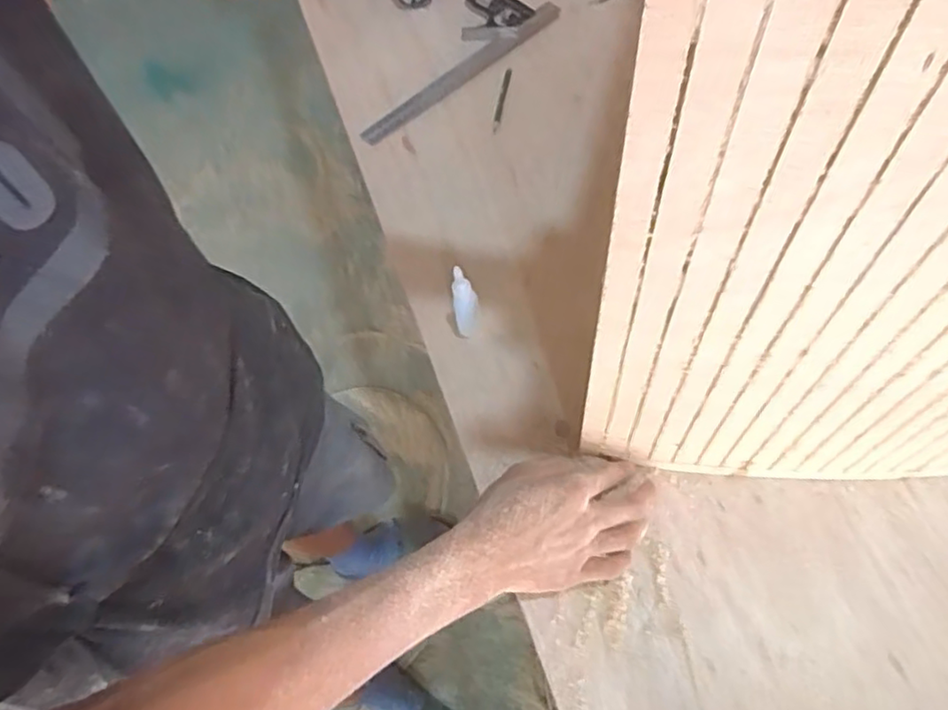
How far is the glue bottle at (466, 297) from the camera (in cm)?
57.1
